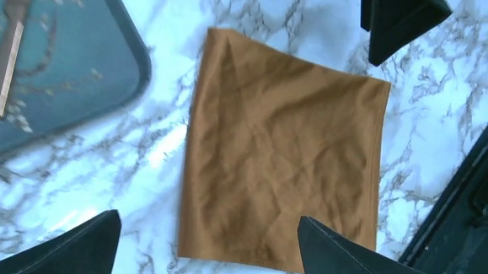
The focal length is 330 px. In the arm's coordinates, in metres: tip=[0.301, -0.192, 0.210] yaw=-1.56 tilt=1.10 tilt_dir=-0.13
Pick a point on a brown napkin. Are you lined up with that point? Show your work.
Brown napkin: pixel (284, 140)
Spot straight below the gripper: (164, 238)
Gap right in the picture ~ 0.130 m
Gap up in the picture ~ 0.112 m
Picture right, in the arm's axes = (cos(yaw), sin(yaw)) = (cos(-1.56), sin(-1.56)) = (0.011, -1.000)
Picture up, in the arm's axes = (-sin(yaw), cos(yaw)) = (1.000, 0.011)
Move = gap right * picture right + gap up * picture up = 0.130 * (0.011, -1.000) + 0.112 * (1.000, 0.011) = (0.113, -0.129) m
New position = tip + move = (0.301, -0.192) + (0.113, -0.129) = (0.414, -0.321) m
Length of the move = sqrt(0.113**2 + (-0.129)**2) = 0.171 m
Lined up (within 0.02 m)? 0.171 >= 0.02, so no
